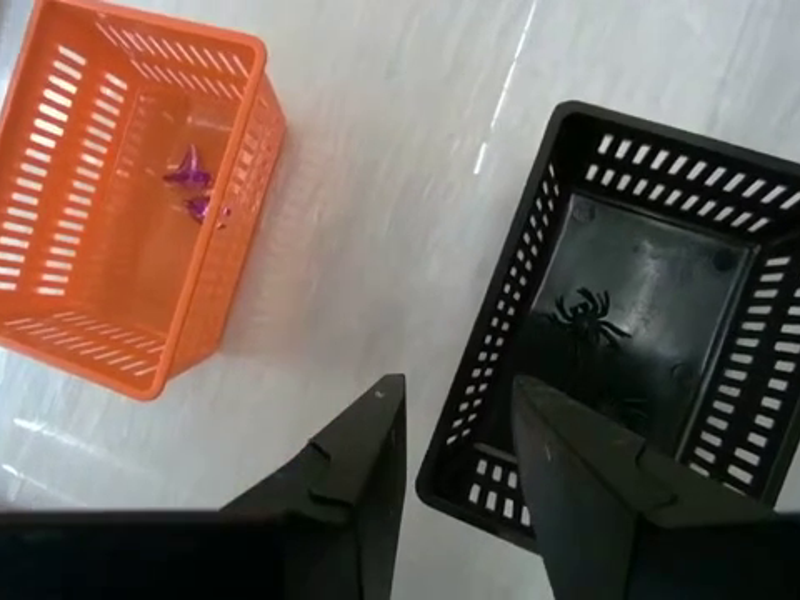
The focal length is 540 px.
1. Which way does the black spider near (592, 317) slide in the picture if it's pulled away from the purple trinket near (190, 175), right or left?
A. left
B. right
B
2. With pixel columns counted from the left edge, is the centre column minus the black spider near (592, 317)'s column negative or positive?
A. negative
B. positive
A
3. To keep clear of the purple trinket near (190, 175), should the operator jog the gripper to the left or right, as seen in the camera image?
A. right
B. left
A
